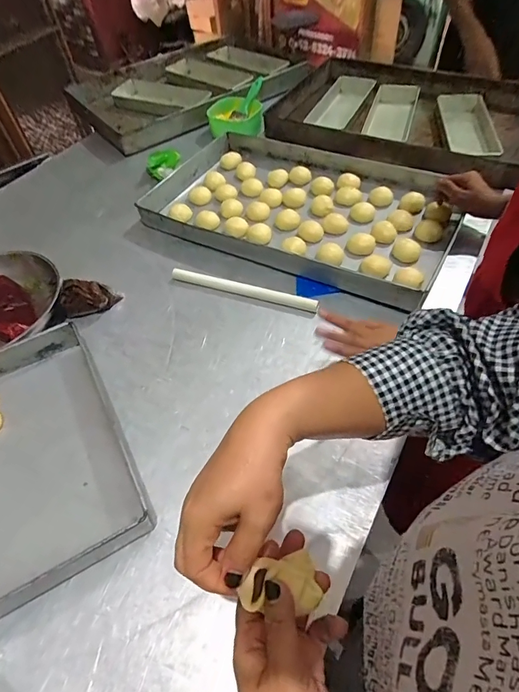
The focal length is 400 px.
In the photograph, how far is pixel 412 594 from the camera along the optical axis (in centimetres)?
23.7

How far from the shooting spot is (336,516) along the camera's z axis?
0.488 m

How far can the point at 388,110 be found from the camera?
45.38 inches

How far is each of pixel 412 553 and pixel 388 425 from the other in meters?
0.103

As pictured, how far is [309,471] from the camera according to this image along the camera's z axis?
1.732ft

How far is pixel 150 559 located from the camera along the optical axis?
1.568ft

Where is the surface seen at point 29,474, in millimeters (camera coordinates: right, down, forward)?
(-318, 178, 553)

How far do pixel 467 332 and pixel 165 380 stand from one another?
440 millimetres

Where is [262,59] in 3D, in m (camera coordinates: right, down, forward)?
(0.011, -0.976, 1.361)

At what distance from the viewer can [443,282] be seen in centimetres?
79.3

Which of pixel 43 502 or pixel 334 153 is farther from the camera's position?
pixel 334 153

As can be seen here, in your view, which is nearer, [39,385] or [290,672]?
[290,672]

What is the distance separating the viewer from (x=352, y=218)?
86.0 cm

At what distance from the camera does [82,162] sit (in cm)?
105.4

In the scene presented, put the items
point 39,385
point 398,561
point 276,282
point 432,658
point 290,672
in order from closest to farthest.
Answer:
point 432,658 → point 290,672 → point 398,561 → point 39,385 → point 276,282

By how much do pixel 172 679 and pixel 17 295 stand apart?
0.637m

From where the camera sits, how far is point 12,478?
55.3 cm

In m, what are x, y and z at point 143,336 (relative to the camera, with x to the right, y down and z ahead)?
(-0.200, -0.016, 0.690)

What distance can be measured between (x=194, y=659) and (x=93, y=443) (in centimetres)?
29.8

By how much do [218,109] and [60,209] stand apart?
0.511 m

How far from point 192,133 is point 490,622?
119.7 cm

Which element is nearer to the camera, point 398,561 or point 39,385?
point 398,561

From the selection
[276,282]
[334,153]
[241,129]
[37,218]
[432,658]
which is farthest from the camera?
[241,129]
